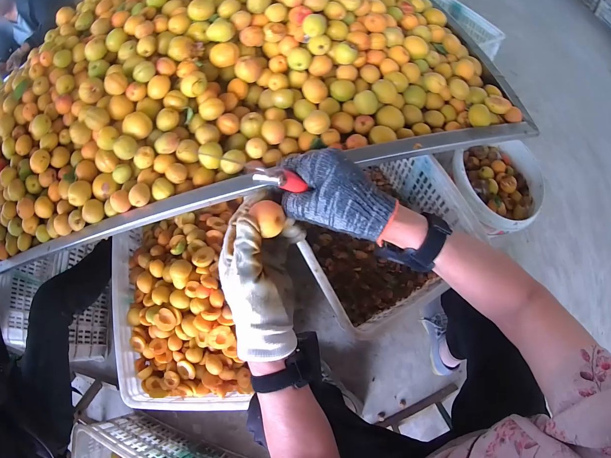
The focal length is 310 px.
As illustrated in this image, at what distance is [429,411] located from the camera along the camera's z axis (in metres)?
0.655

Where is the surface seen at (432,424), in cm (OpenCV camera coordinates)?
(36.3, 52.2, 65.1)

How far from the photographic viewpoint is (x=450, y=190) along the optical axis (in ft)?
1.972

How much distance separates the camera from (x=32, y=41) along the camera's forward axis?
732mm

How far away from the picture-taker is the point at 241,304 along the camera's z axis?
27.4 cm

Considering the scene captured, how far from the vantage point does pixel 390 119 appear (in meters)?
0.472

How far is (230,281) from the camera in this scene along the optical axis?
0.277 m

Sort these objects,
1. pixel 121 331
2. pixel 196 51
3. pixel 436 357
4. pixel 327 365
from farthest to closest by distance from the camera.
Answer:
1. pixel 327 365
2. pixel 436 357
3. pixel 121 331
4. pixel 196 51

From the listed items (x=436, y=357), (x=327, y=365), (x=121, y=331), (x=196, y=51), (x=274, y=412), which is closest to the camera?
(x=274, y=412)

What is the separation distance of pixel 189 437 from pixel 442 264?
0.813 m

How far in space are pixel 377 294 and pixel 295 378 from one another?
1.554 ft

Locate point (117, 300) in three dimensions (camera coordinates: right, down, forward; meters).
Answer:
(-0.411, 0.157, 0.568)

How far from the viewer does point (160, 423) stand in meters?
0.692

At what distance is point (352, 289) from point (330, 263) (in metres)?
0.089

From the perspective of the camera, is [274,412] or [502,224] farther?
[502,224]

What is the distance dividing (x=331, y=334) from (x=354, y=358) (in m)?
0.092

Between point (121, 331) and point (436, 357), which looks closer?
point (121, 331)

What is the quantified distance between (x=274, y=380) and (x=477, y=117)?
0.493 metres

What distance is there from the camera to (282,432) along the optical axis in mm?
271

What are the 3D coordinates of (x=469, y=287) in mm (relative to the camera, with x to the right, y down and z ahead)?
(170, 58, 278)

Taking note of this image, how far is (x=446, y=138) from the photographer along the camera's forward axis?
1.432ft

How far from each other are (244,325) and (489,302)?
10.03 inches

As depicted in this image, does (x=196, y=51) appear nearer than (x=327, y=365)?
Yes
